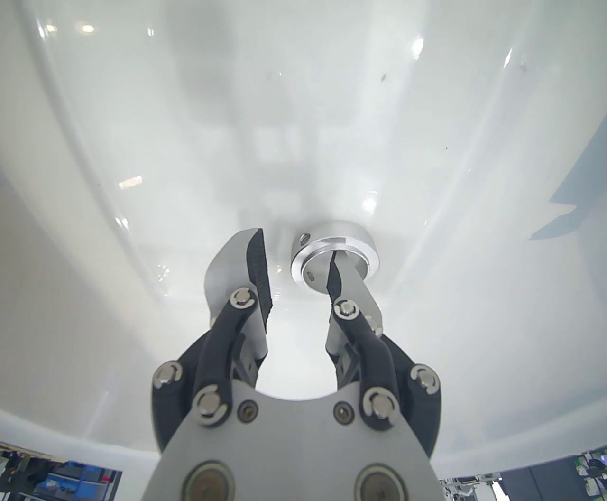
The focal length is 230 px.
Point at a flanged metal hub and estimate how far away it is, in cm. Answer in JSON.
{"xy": [313, 249], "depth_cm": 11.9}
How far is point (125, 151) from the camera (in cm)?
9.6
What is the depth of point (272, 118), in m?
0.089
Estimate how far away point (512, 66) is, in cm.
7.5
